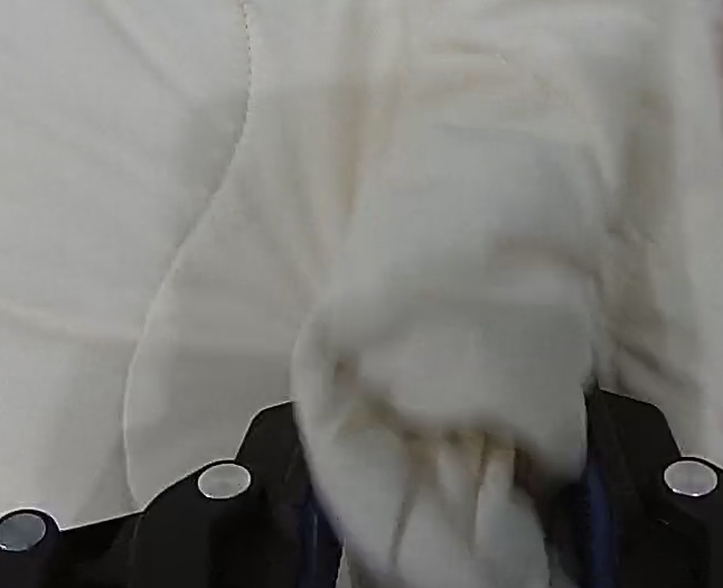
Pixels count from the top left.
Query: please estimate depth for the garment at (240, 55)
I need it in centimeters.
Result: 23.9
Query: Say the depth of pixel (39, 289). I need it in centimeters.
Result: 27.6
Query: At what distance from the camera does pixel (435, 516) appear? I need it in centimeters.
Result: 9.1
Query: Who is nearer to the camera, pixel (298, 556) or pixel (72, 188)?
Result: pixel (298, 556)
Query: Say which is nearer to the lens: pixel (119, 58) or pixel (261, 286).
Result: pixel (261, 286)
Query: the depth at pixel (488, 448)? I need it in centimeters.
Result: 9.6
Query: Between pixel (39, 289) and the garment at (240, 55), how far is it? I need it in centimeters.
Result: 13.2
